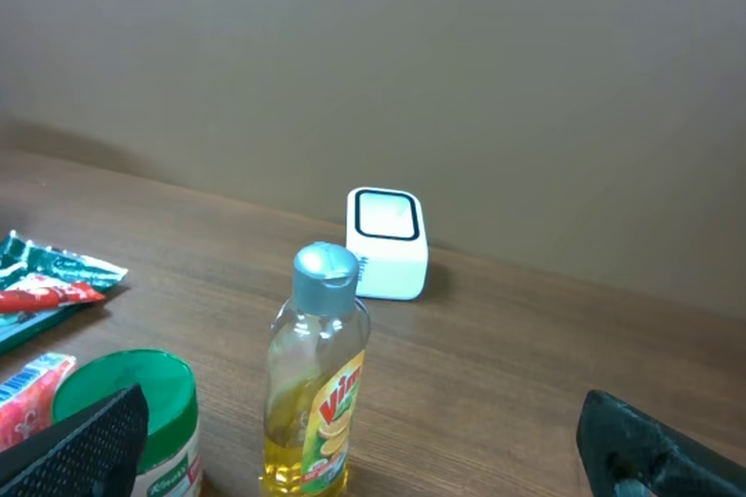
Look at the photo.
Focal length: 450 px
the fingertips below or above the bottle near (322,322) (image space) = below
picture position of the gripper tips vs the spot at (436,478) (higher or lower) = higher
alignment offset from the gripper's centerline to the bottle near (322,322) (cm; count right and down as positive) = (-2, 5)
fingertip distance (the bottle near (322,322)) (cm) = 12
